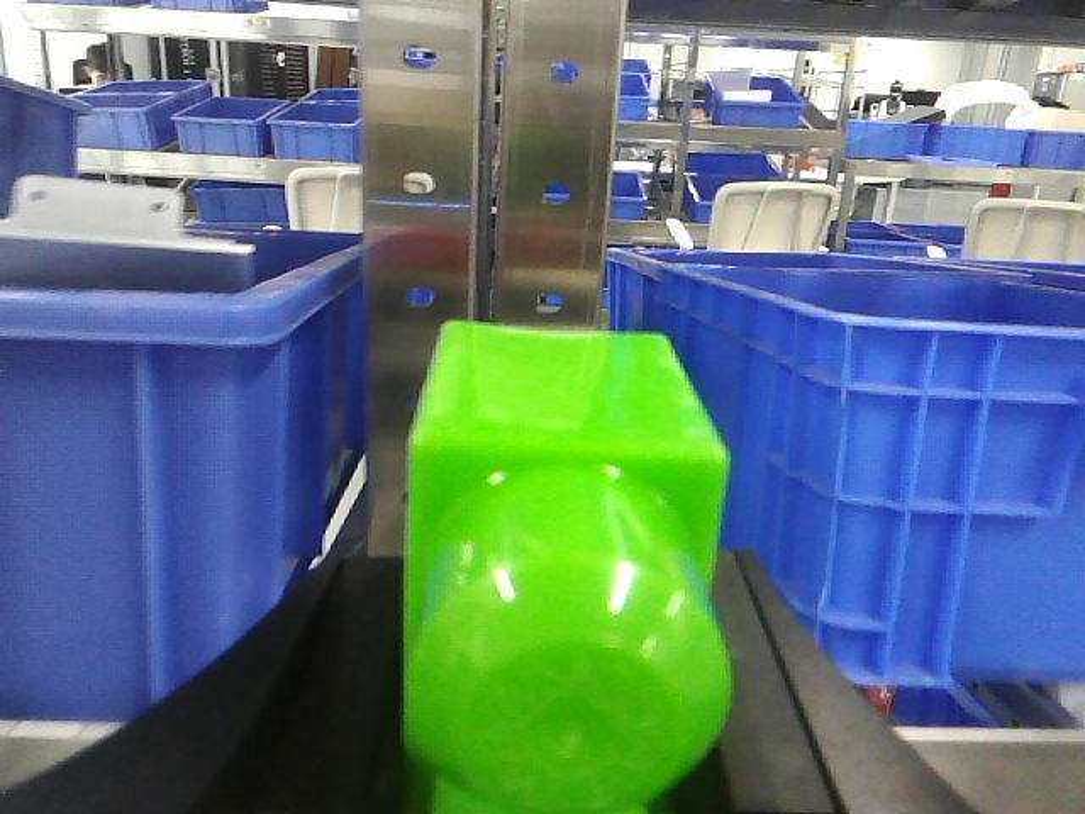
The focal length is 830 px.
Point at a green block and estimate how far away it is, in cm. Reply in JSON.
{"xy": [553, 424], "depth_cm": 8.7}
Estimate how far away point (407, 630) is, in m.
0.087
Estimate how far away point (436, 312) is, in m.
0.352
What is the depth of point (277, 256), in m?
0.674
